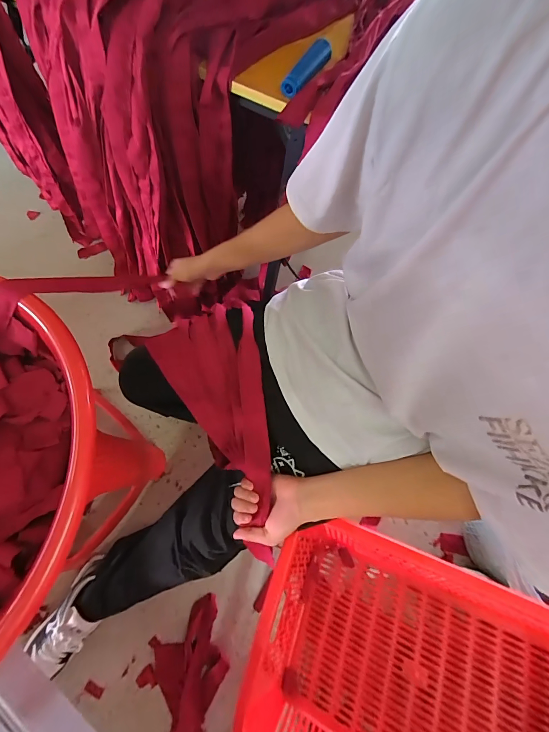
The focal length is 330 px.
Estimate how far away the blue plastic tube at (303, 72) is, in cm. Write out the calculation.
Edges: (329, 42), (283, 95)
Real size ≈ 11.8 cm
Size in the image = sqrt((329 - 283)^2 + (95 - 42)^2) = 70 px
Depth = focal length * real size / size in the image = 330 * 11.8 / 70 = 55.6 cm
